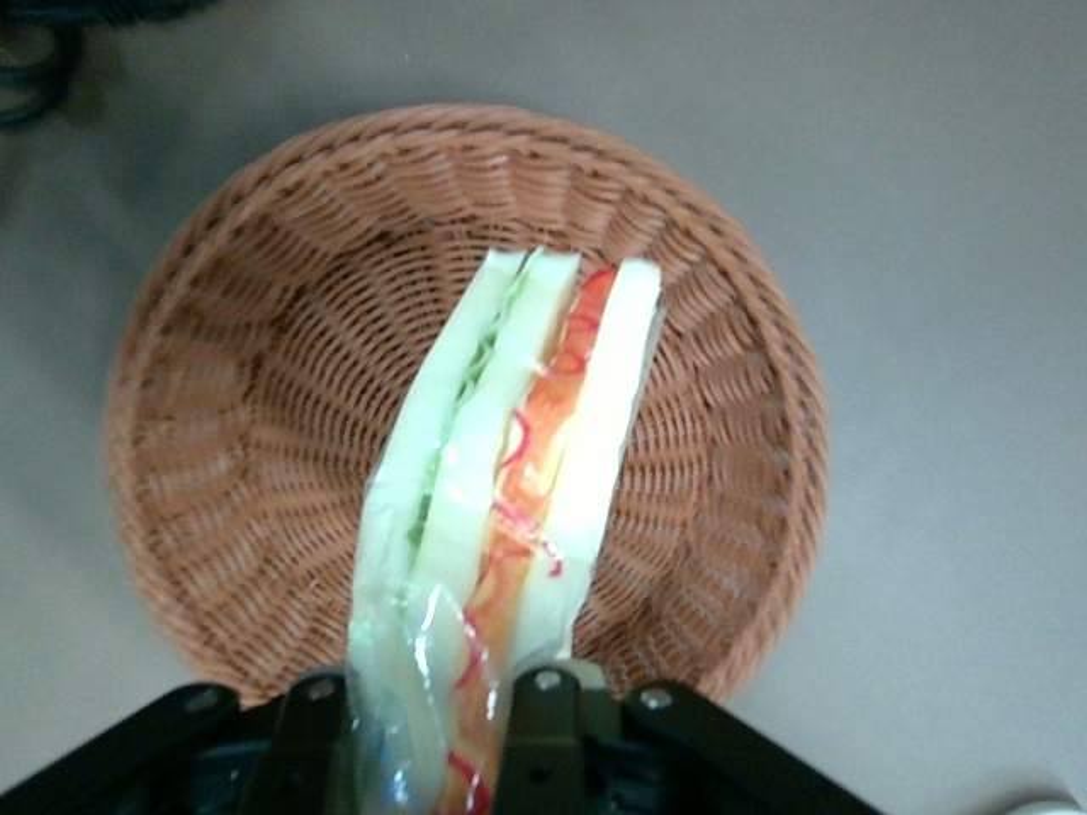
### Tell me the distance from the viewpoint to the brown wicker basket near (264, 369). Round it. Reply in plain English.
The brown wicker basket near (264, 369) sits about 30 centimeters away.

